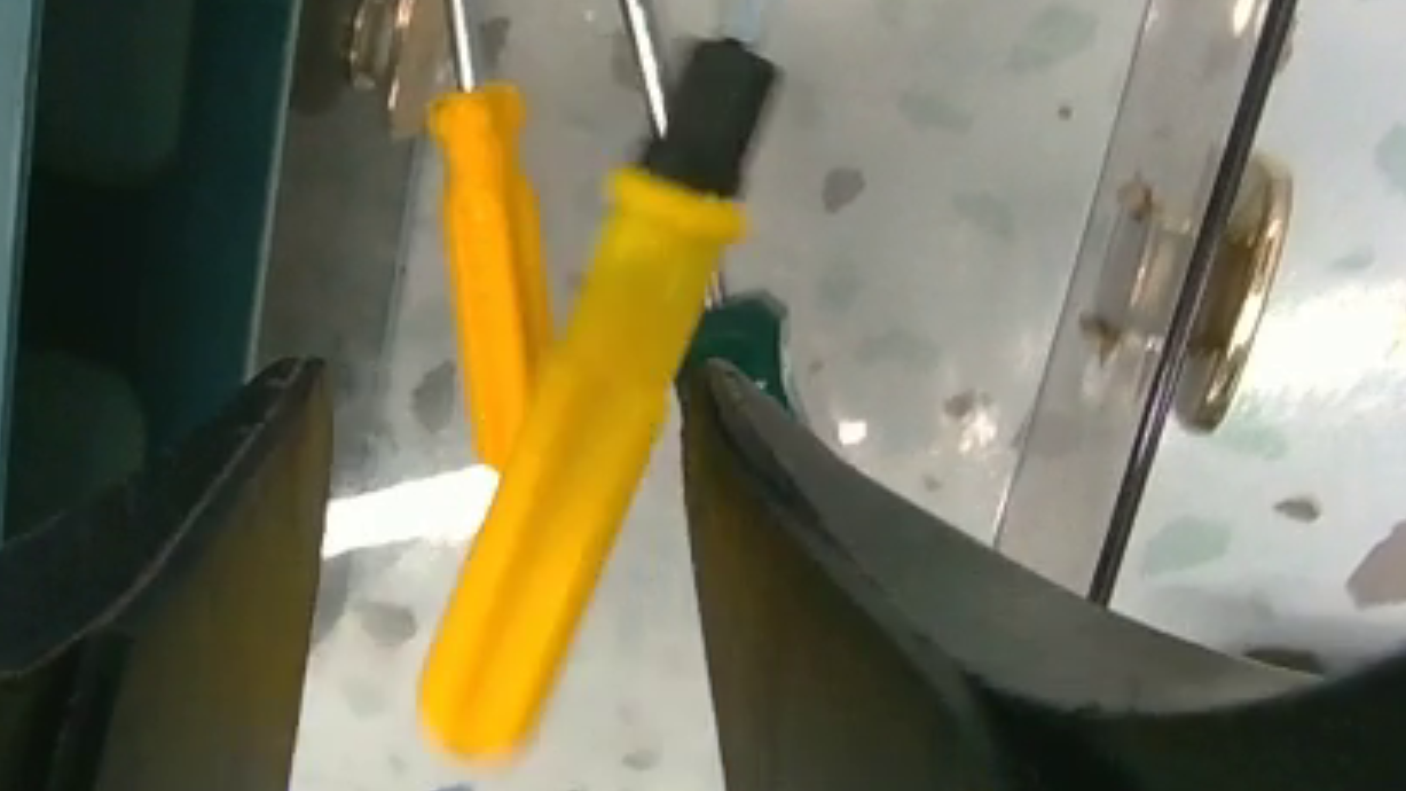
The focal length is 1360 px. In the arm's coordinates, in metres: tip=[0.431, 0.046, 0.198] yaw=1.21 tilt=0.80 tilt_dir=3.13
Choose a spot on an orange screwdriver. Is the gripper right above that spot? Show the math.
Orange screwdriver: at (496, 256)
Spot straight below the gripper: (558, 344)
Gap right in the image ≈ -0.030 m
Gap up in the image ≈ -0.001 m
Image right, in the arm's axes = (cos(yaw), sin(yaw)) = (cos(1.21), sin(1.21)) = (0.353, 0.936)
Image up, in the arm's axes = (-sin(yaw), cos(yaw)) = (-0.936, 0.353)
Move = gap right × image right + gap up × image up = -0.030 × (0.353, 0.936) + (-0.001) × (-0.936, 0.353) = (-0.010, -0.028) m
Target = tip + move = (0.431, 0.046) + (-0.010, -0.028) = (0.421, 0.018) m
Length of the move = √((-0.010)² + (-0.028)²) = 0.030 m
Lined up (within 0.02 m)? 0.030 ≥ 0.02, so no
